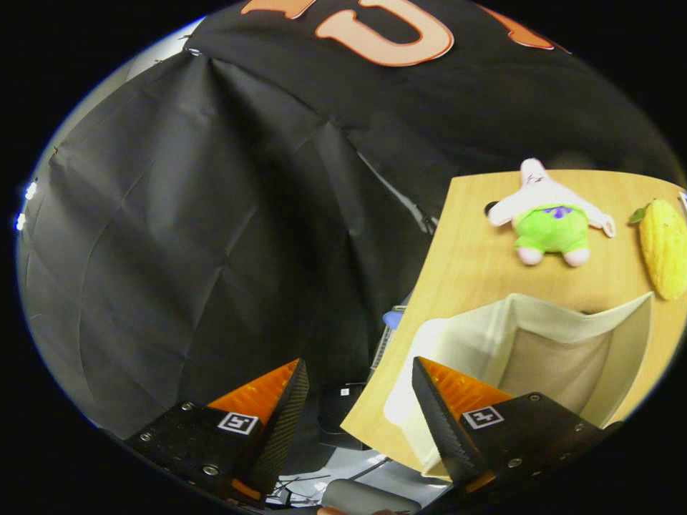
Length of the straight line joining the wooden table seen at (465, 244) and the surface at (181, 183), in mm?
758mm or so.

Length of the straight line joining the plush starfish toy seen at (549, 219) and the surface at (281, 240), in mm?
677mm or so.

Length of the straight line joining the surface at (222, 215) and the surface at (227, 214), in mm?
15mm or so.

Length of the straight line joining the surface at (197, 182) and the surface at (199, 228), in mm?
157mm or so.

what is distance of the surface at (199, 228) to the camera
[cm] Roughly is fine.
Close to 56cm.

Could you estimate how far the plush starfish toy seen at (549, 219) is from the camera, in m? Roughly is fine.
The camera is 0.25m from the plush starfish toy seen at (549, 219).

